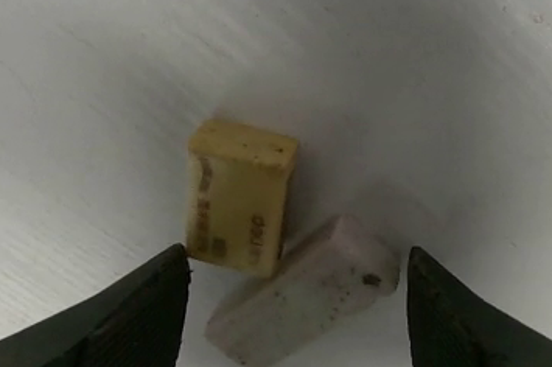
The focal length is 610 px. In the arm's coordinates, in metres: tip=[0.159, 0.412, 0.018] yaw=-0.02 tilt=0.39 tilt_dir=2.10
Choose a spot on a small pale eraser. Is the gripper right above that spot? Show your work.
Small pale eraser: at (341, 269)
Spot straight below the gripper: (296, 262)
Error right in the picture ≈ 0.012 m
Error up in the picture ≈ 0.003 m
Picture right, in the arm's axes = (cos(yaw), sin(yaw)) = (cos(-0.02), sin(-0.02)) = (1.000, -0.020)
Picture up, in the arm's axes = (-sin(yaw), cos(yaw)) = (0.020, 1.000)
Move = error right × picture right + error up × picture up = 0.012 × (1.000, -0.020) + 0.003 × (0.020, 1.000) = (0.012, 0.003) m
New position = tip + move = (0.159, 0.412) + (0.012, 0.003) = (0.171, 0.415) m
Length of the move = √(0.012² + 0.003²) = 0.012 m
Lined up (within 0.02 m)? 0.012 < 0.02, so yes
